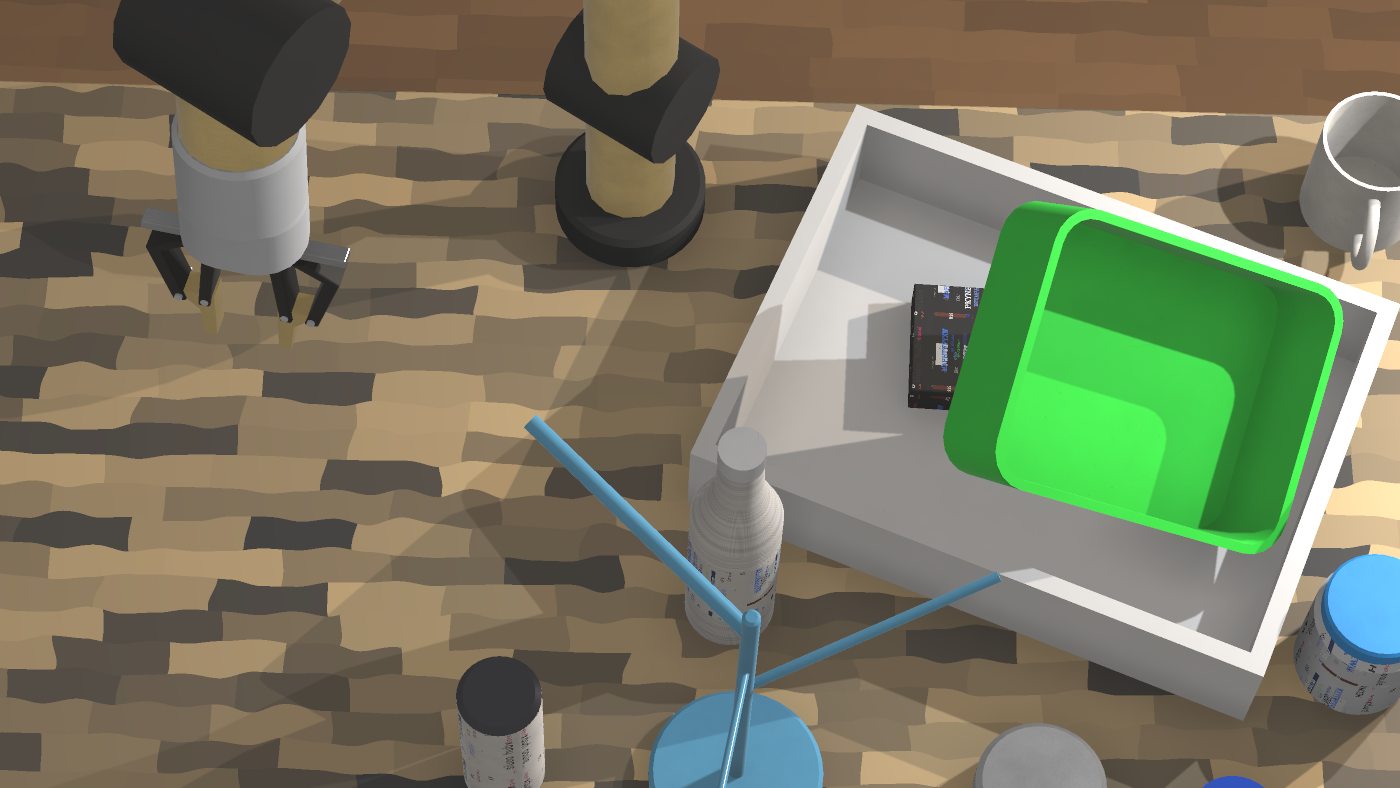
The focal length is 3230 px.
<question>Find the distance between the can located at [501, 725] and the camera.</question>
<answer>The distance between the lens and the can located at [501, 725] is 1.98 metres.</answer>
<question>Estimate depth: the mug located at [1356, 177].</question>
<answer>The range from the camera to the mug located at [1356, 177] is 2.34 metres.</answer>
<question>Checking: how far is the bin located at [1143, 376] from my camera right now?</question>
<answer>The range from the camera to the bin located at [1143, 376] is 2.16 metres.</answer>
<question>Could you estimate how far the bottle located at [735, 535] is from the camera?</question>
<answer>The bottle located at [735, 535] sits 2.02 metres from the camera.</answer>
